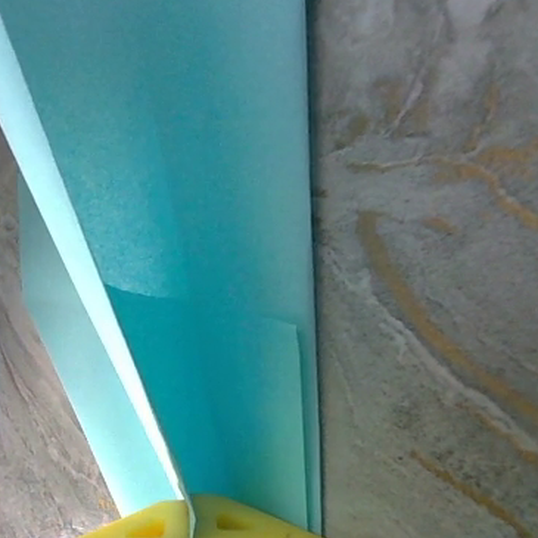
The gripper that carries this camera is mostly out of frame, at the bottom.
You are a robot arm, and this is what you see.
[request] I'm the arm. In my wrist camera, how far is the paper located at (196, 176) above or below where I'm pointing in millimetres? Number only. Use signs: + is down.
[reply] -53
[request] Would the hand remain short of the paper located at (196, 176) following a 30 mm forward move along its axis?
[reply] nope
